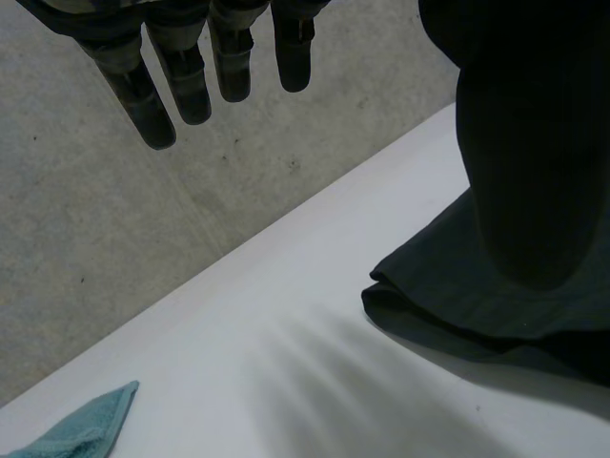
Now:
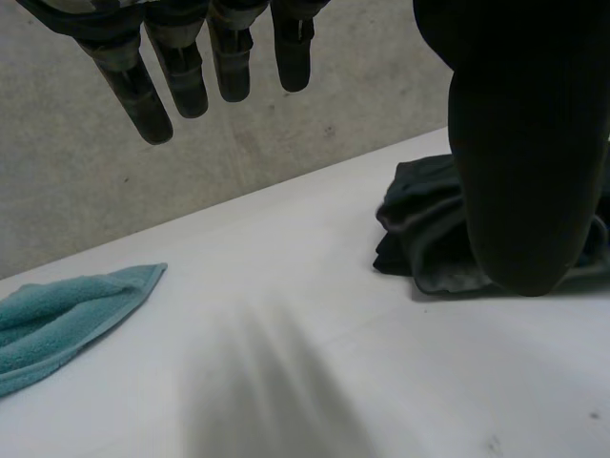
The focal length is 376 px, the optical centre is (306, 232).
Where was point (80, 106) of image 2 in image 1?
[8, 214]
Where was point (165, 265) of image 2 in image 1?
[135, 384]
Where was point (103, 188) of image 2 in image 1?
[58, 296]
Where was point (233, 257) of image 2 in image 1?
[212, 354]
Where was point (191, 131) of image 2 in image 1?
[141, 207]
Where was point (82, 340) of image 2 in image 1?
out of view
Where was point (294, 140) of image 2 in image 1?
[257, 186]
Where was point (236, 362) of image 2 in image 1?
out of view
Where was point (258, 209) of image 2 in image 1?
[235, 276]
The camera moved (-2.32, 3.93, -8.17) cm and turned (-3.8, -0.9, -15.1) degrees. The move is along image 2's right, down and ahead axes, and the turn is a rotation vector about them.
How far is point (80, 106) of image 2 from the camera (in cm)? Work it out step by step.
Match in image 1: (8, 214)
Lens distortion: small
Corrected for the turn = (8, 214) rotated by (3.8, 0.9, 15.1) degrees = (32, 113)
Parallax in x = 32 - 80 = -48 px
Pixels from centre = 32 - 306 = -274 px
Depth = (focal length × move right - pixels from centre × move ahead) / parallax = (376 × (-2.32) - (-274) × (-8.17)) / (-48) = (-872.32 - 2238.58) / (-48) = -3110.9 / (-48) = 64.8 cm
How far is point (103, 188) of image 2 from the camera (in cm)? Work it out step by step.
Match in image 1: (58, 296)
Lens distortion: small
Corrected for the turn = (58, 296) rotated by (3.8, 0.9, 15.1) degrees = (62, 205)
Parallax in x = 62 - 103 = -41 px
Pixels from centre = 62 - 306 = -244 px
Depth = (focal length × move right - pixels from centre × move ahead) / parallax = (376 × (-2.32) - (-244) × (-8.17)) / (-41) = (-872.32 - 1993.48) / (-41) = -2865.8 / (-41) = 69.9 cm
